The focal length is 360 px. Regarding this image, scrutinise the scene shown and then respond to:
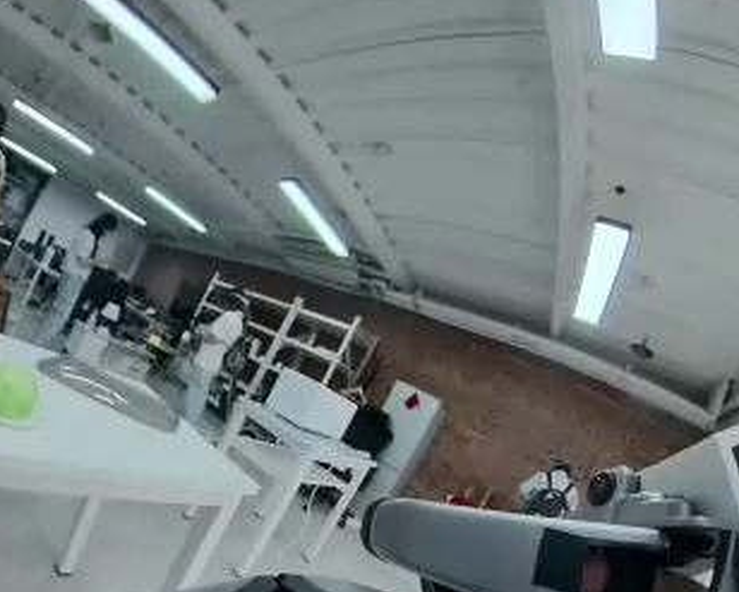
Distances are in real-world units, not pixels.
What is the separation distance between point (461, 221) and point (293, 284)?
3025 mm

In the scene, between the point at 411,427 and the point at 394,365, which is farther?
the point at 394,365

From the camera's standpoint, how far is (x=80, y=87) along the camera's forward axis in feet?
10.782

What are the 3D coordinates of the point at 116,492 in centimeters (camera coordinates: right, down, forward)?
(-38.4, 29.2, 40.9)

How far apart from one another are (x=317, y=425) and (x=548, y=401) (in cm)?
297.2

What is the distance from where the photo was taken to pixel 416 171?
10.013ft

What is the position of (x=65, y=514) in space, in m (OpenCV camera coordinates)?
(-1.245, 0.865, 0.972)

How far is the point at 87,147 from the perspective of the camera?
3973 mm

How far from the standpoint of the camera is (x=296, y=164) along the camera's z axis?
12.083 ft

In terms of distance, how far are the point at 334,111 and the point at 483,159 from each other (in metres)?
1.129

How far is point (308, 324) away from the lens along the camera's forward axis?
501.3 cm

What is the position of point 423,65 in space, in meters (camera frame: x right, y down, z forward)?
(0.361, -1.370, 2.142)

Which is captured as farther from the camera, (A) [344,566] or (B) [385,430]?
(B) [385,430]

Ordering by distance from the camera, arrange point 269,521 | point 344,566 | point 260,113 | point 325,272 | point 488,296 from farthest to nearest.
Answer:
1. point 325,272
2. point 488,296
3. point 260,113
4. point 344,566
5. point 269,521

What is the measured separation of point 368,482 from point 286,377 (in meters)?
2.046

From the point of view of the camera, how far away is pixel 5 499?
0.805 metres

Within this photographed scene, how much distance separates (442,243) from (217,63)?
8.528 feet

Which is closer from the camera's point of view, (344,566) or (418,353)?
(344,566)

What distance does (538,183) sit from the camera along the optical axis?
8.419ft

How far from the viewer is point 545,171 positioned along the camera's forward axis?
2442 millimetres

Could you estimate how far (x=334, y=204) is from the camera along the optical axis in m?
4.070

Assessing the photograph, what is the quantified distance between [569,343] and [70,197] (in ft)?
24.117

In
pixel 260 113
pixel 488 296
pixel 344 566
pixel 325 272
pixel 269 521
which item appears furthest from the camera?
pixel 325 272
